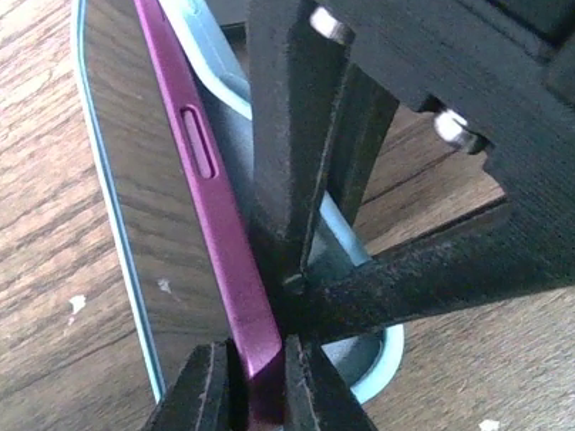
<question>For this image, determine the depth of the light-blue case at column 202, row 56.
A) 15.9 cm
B) 23.3 cm
C) 10.9 cm</question>
<answer>C) 10.9 cm</answer>
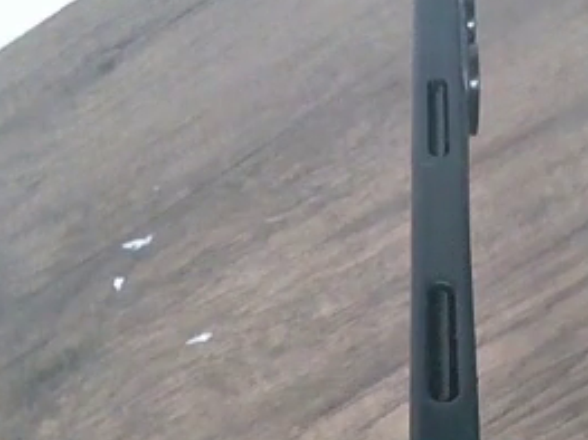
<question>For this image, determine the depth of point column 472, row 161.
A) 2.9 cm
B) 6.3 cm
C) 13.8 cm
D) 30.2 cm</question>
<answer>D) 30.2 cm</answer>
